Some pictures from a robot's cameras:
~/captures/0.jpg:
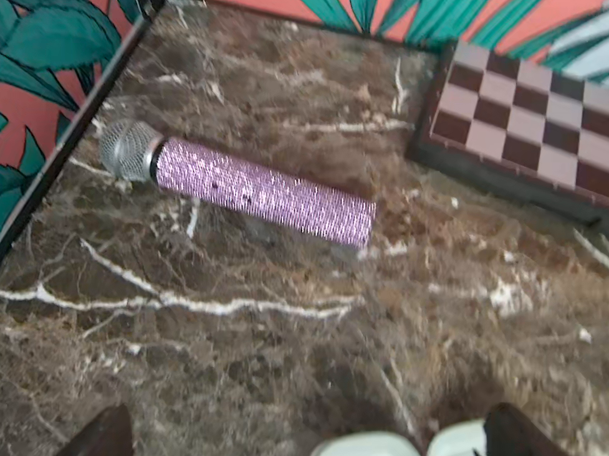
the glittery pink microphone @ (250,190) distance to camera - 0.34m
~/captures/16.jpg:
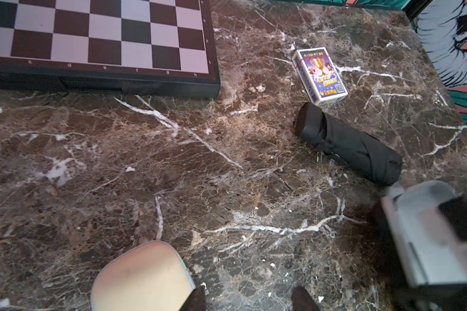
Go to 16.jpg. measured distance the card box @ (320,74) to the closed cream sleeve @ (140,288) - 0.36m
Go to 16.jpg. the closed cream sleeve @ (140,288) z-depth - 0.17m
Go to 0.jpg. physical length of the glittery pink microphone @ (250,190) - 0.23m
